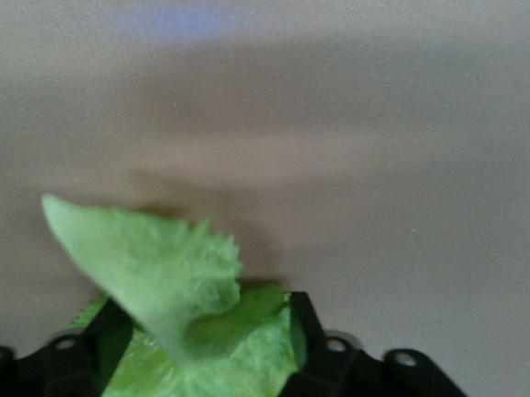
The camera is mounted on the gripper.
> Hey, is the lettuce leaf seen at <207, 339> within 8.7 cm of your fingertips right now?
yes
